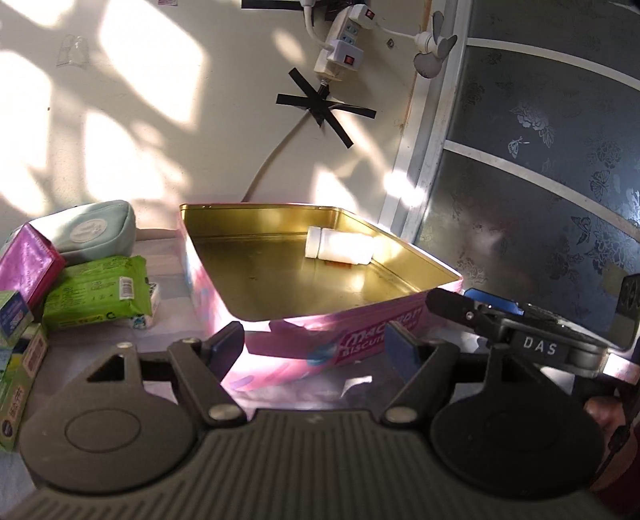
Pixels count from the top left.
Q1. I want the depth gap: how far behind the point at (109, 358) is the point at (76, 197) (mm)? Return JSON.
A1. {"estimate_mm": 270}

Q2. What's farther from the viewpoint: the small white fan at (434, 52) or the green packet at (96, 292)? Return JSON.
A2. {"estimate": "small white fan"}

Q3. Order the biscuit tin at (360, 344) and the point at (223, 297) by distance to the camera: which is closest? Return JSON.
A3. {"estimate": "biscuit tin at (360, 344)"}

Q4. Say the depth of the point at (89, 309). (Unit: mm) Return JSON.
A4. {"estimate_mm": 213}

